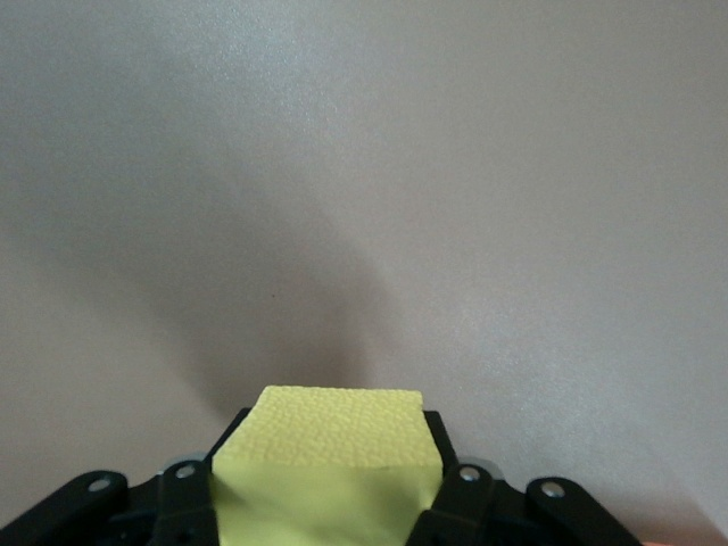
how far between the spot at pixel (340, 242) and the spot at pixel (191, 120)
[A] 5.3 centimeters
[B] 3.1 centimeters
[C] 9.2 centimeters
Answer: C
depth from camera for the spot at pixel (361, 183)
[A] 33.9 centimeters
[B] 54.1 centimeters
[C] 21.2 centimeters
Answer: C
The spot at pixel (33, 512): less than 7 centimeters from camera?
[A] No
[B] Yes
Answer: A
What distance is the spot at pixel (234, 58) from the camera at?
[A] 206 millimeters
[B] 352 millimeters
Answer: A
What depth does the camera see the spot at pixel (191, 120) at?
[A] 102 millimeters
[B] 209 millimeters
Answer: B
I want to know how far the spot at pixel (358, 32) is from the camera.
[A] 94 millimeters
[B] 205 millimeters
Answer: B
